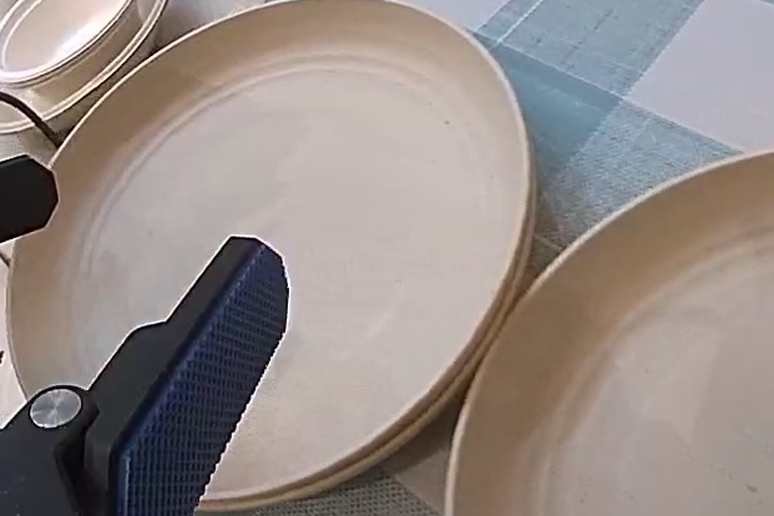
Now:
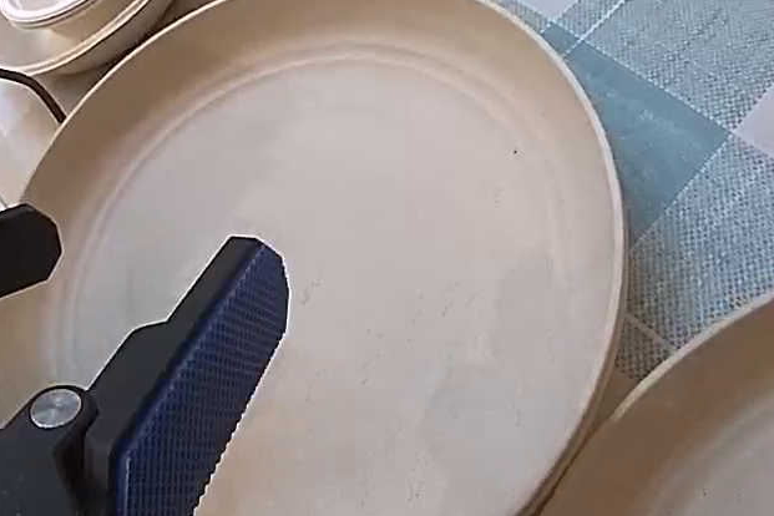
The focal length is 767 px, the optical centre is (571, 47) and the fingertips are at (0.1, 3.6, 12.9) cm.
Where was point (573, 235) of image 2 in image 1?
[493, 176]
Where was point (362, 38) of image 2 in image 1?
[315, 51]
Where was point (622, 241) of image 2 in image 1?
[530, 181]
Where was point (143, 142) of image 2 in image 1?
[130, 159]
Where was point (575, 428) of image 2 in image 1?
[490, 313]
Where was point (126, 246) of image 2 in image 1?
[119, 254]
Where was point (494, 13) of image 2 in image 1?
[429, 17]
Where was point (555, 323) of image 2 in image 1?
[478, 250]
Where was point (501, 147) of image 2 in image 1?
[435, 122]
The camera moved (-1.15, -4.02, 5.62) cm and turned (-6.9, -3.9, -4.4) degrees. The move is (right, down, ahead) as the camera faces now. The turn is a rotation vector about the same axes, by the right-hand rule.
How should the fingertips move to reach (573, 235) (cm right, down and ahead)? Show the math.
In image 1: (493, 176)
Lens distortion: small
With the camera's turn undone = (493, 176) rotated by (6.9, 3.9, 4.4) degrees = (540, 78)
Parallax in y = 78 − 235 = -157 px
Pixels from centre = 78 − 47 = 31 px
Depth = (focal length × move down − pixels from centre × move ahead) / parallax = (767 × (-4.02) − 31 × 5.62) / (-157) = (-3083.34 − 174.22) / (-157) = -3257.56 / (-157) = 20.7 cm
Right of the camera = (x − centre x) × depth / focal length = (573 − 571) × 20.7 / 767 = 0.1 cm
Down from the camera = (y − centre y) × depth / focal length = (235 − 47) × 20.7 / 767 = 5.1 cm
Offset = (right, down, depth) − fingertips = (0.1, 5.1, 20.7) − (0.1, 3.6, 12.9) = (0.0, 1.5, 7.8) cm
Would closing now pinch that exact spot? no
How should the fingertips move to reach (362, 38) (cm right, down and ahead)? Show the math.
In image 1: (315, 51)
Lens distortion: small
With the camera's turn undone = (315, 51) rotated by (6.9, 3.9, 4.4) degrees = (374, -58)
Parallax in y = -58 − 38 = -96 px
Pixels from centre = -58 − 47 = -105 px
Depth = (focal length × move down − pixels from centre × move ahead) / parallax = (767 × (-4.02) − (-105) × 5.62) / (-96) = (-3083.34 − (-590.1)) / (-96) = -2493.24 / (-96) = 26.0 cm
Right of the camera ≈ -7.3 cm
Down from the camera ≈ -0.3 cm
Offset = (right, down, depth) − fingertips = (-7.3, -0.3, 26.0) − (0.1, 3.6, 12.9) = (-7.4, -3.9, 13.1) cm
Would closing now pinch that exact spot? no
